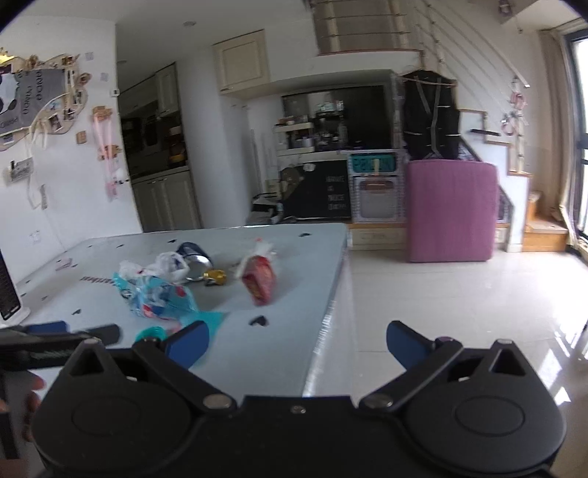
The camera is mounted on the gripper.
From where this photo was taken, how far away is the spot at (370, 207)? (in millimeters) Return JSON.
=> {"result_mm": 2076}
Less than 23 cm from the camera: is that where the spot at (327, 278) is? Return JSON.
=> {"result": false}
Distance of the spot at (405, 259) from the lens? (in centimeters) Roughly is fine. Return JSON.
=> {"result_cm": 204}
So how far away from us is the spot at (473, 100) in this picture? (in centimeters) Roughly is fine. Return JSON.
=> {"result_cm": 147}
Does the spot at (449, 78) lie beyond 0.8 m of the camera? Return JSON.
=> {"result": true}
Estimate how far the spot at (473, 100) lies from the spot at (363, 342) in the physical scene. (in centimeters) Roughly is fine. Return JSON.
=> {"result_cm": 184}
